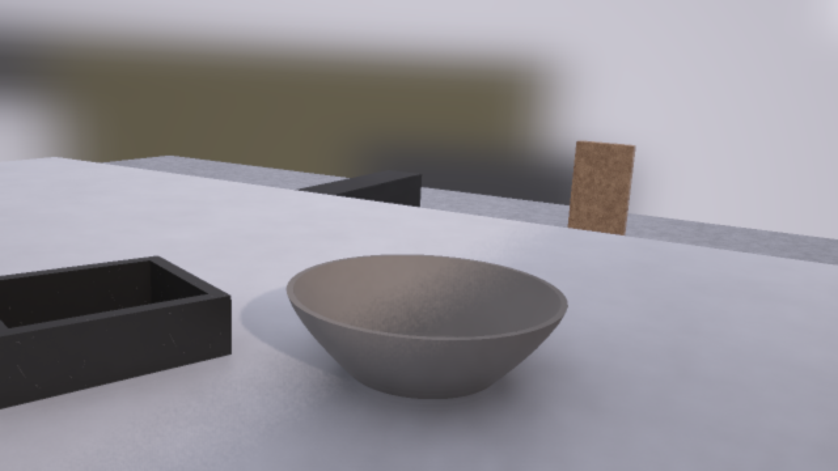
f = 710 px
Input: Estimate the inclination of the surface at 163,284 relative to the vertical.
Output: ~0 deg
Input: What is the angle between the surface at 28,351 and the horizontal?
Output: ~90 deg
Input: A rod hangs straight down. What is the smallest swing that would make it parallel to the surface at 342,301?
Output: ~38 deg
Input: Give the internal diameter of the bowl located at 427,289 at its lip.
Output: ~12.5 centimeters
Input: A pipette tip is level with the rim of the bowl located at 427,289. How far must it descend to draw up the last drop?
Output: ~3.5 centimeters
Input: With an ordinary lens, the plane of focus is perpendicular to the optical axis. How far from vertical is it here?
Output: ~13 deg
